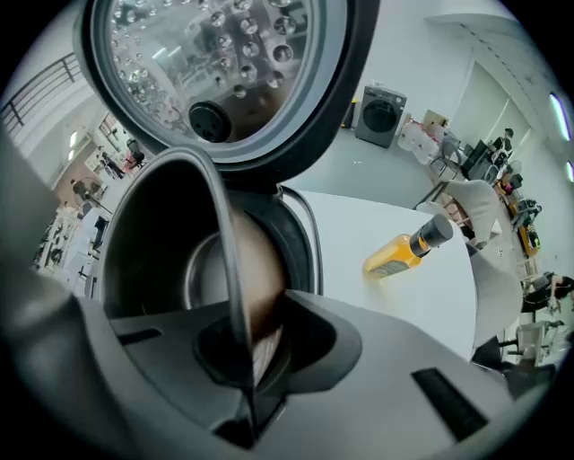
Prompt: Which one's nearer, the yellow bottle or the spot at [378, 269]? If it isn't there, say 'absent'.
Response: The yellow bottle

